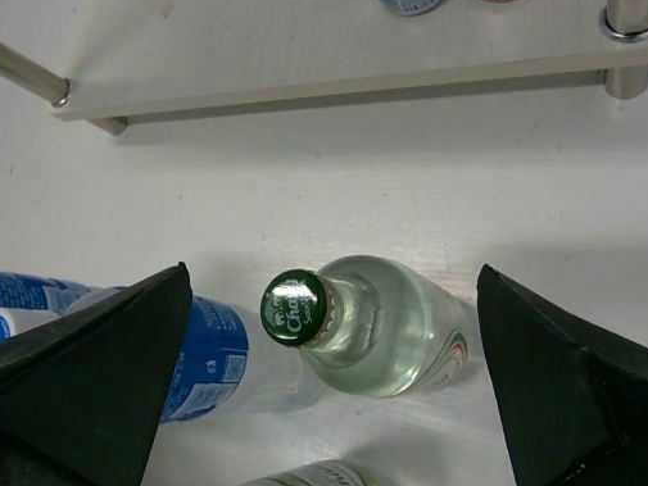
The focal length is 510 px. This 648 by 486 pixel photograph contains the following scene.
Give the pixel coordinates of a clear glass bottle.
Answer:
(379, 330)

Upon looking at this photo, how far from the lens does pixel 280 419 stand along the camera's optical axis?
14.07 inches

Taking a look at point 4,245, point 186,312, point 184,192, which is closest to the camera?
point 186,312

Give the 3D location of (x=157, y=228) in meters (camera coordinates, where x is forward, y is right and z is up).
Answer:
(0.460, -0.149, 0.013)

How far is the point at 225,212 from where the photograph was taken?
0.427 metres

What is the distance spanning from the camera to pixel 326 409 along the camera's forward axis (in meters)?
0.343

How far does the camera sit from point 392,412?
32.1 cm

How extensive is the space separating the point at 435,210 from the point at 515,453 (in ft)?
0.784

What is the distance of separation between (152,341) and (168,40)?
358mm

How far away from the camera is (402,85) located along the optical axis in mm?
312

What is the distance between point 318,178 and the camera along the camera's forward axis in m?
0.390

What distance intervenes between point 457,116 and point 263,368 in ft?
0.701

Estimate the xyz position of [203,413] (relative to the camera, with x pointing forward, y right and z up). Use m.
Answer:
(0.261, -0.060, -0.086)

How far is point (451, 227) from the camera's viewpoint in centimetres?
33.1

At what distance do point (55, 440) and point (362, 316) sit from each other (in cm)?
12.5

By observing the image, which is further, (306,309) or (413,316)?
(413,316)

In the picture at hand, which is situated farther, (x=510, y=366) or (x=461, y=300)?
(x=461, y=300)

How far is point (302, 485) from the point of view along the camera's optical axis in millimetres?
248
